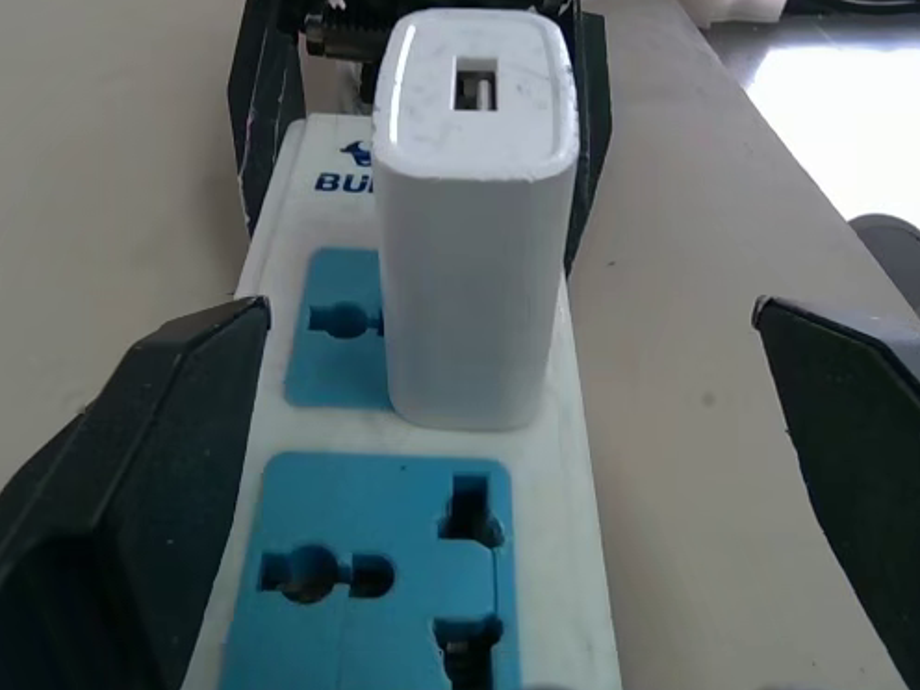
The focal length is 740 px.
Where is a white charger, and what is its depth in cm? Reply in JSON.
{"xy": [473, 214], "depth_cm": 8.7}
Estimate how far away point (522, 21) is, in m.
0.11
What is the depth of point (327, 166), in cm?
15.3
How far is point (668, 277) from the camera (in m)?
0.20
